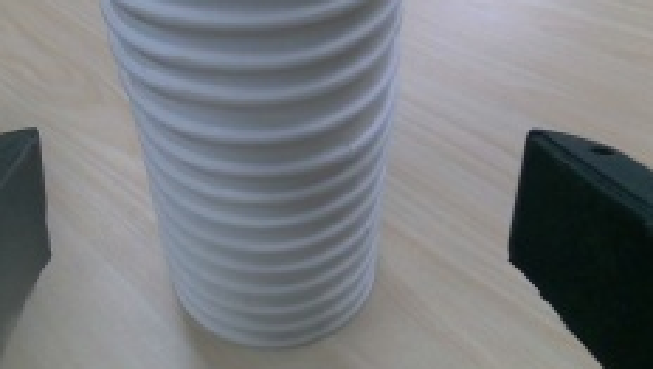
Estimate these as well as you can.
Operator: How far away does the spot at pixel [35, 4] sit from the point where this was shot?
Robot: 427 millimetres
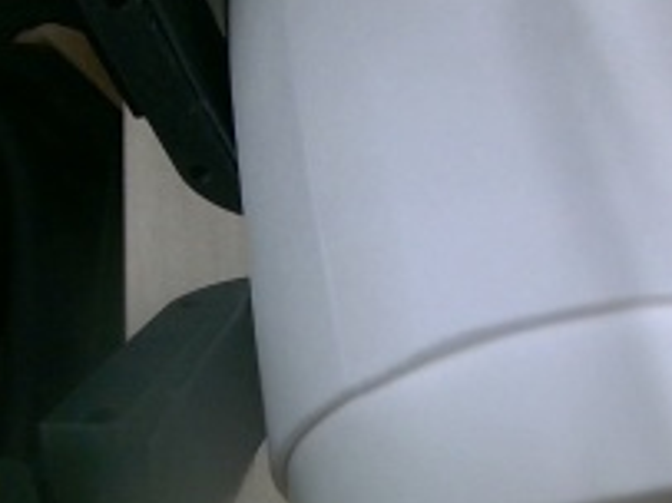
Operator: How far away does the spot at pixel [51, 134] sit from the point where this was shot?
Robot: 268 millimetres
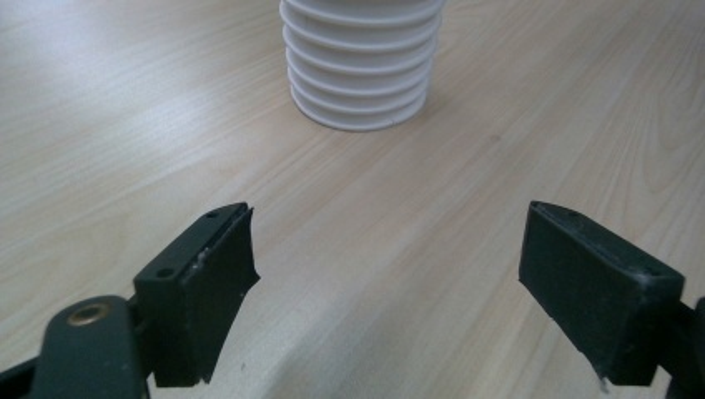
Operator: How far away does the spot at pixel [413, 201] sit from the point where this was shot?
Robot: 174 millimetres
